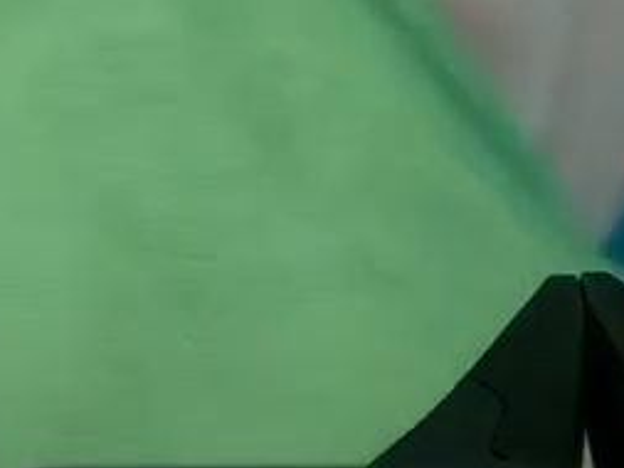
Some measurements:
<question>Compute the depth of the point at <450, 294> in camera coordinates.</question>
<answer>Around 14.8 cm.</answer>
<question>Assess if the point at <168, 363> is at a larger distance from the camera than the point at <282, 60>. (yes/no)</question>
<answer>no</answer>
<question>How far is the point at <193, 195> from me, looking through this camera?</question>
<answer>It's about 15.3 cm away.</answer>
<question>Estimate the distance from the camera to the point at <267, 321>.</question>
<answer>14.5 cm or so.</answer>
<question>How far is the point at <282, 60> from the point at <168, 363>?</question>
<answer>I get 6.3 cm.</answer>
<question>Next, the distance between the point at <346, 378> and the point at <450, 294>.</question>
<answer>approx 2.4 cm</answer>
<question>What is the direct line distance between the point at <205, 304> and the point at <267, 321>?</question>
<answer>Around 1.1 cm, point to point.</answer>
